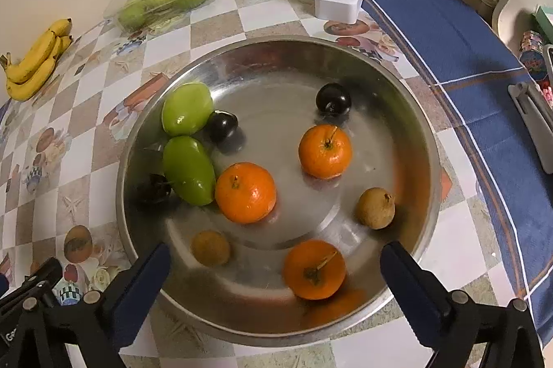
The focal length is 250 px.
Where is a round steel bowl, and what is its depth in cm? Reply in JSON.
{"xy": [269, 81], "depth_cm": 21.7}
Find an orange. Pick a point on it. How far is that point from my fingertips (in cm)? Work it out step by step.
Where the fingertips would meet: pixel (275, 241), depth ≈ 12.9 cm
Orange: pixel (246, 190), depth ≈ 15.0 cm
Ahead = object depth - fingertip depth = 15.0 - 12.9 = 2.1 cm
Right of the fingertips ≈ -1.7 cm
Down from the fingertips ≈ -2.5 cm
Total distance = sqrt(ahead^2 + right^2 + down^2) = sqrt(2.1^2 + (-1.7)^2 + (-2.5)^2) = 3.7 cm
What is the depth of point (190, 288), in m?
0.149
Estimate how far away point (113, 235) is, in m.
0.189
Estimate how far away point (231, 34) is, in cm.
25.9
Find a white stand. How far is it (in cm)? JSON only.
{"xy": [339, 9], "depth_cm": 23.0}
